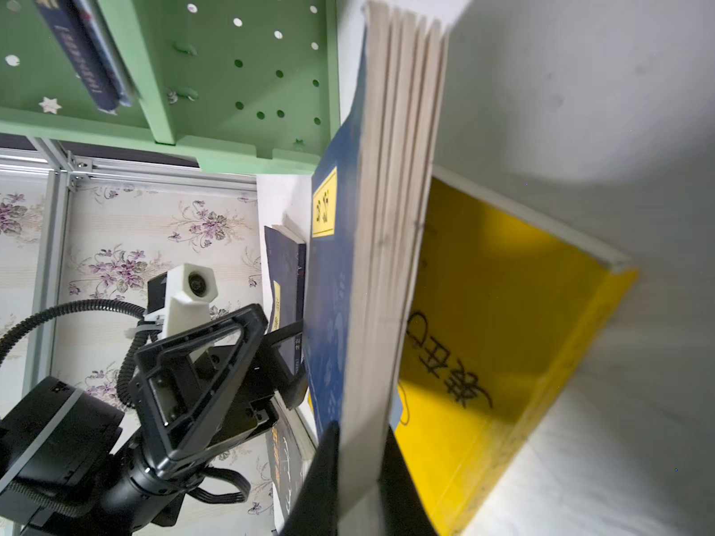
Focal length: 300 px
Which direction in the camera image, right or left, would you advise sending the gripper so it ends up farther from the yellow book near (x=520, y=287)? left
Taking image rows numbered from the bottom, is the row of the dark book near (x=79, y=54) minus the row of the yellow book near (x=520, y=287) negative or positive? positive
If the left and right halves of the photo were swapped, would the yellow book near (x=520, y=287) end up in the left half? yes
Treating the image as a 2D array with row 0 at the bottom, is the dark book near (x=79, y=54) in a lower-numbered row than the yellow book near (x=520, y=287)? no
